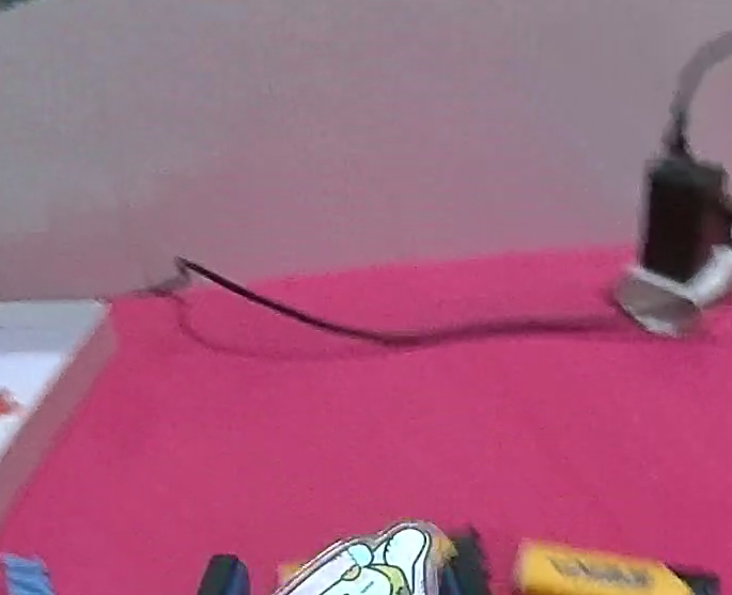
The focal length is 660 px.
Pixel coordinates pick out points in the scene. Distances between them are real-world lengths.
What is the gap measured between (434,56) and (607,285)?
18.7 cm

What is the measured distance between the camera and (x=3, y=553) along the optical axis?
10.87 inches

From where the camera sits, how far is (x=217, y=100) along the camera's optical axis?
0.43 m

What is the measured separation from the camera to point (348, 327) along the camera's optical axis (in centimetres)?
41.4

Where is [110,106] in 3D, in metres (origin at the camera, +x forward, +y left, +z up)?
(0.432, 0.178, 0.141)

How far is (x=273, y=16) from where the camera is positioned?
0.40m

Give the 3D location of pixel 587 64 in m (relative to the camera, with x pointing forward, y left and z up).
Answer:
(0.404, -0.146, 0.159)

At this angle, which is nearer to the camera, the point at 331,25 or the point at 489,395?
the point at 489,395

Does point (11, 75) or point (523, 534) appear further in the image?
point (11, 75)

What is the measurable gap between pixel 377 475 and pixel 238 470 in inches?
2.75

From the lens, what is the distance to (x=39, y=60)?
41.4 centimetres

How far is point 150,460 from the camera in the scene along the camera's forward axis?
32.6 centimetres

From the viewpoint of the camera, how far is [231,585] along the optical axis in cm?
10.1

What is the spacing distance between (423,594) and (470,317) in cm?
30.8

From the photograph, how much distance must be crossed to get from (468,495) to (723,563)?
11.6cm

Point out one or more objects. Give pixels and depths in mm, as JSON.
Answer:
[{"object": "yellow plastic lighter", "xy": [598, 580], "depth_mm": 213}, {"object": "crimson felt-covered tabletop", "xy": [669, 429], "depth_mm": 291}]

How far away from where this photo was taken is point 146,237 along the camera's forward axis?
0.48 m

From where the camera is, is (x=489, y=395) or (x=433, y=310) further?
(x=433, y=310)
